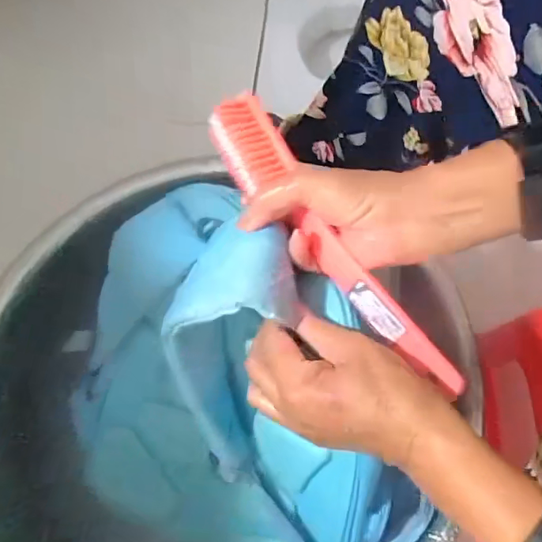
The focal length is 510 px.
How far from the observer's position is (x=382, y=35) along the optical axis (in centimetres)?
48.2

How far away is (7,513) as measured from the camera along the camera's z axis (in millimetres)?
559

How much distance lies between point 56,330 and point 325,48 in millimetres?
796

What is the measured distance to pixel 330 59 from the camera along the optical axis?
109.5 cm

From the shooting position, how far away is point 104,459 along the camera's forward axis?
588 mm

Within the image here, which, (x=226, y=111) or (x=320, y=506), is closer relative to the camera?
(x=226, y=111)

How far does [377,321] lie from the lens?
1.056 ft

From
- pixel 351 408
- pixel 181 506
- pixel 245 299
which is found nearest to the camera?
pixel 351 408

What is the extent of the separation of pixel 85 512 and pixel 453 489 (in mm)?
460

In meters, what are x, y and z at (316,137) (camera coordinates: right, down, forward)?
(0.061, -0.177, 0.657)

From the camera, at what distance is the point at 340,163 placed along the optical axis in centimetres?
64.6

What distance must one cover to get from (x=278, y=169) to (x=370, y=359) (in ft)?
0.449

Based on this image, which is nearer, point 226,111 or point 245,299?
point 245,299

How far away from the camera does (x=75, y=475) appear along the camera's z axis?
600mm

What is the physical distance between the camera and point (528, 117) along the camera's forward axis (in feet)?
1.300

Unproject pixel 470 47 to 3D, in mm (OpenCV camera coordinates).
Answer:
(171, -192, 407)

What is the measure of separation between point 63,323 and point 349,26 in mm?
805

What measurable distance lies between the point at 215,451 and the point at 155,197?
1.152 feet

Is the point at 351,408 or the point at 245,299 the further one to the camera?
the point at 245,299

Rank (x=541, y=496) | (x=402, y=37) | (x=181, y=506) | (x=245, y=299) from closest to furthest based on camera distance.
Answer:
(x=541, y=496)
(x=245, y=299)
(x=402, y=37)
(x=181, y=506)

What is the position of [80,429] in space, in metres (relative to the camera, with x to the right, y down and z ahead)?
(-0.211, 0.176, 0.611)

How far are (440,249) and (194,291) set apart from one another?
0.159 meters

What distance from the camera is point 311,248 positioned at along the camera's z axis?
337 mm
